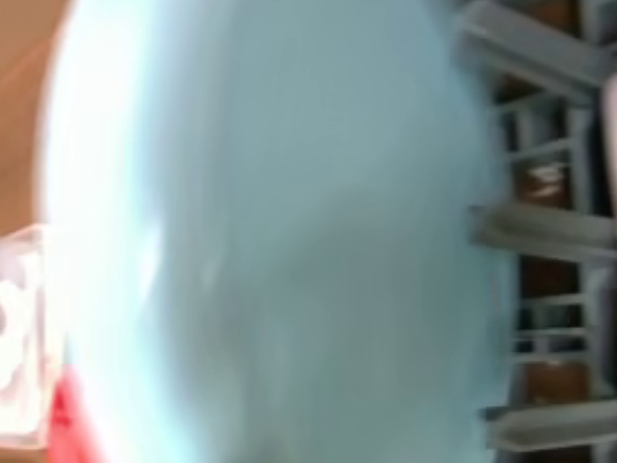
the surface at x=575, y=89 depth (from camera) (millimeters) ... 246
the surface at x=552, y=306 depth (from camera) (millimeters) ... 264
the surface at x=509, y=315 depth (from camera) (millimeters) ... 257
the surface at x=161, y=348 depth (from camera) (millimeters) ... 123
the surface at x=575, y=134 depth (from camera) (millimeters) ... 264
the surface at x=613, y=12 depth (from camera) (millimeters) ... 262
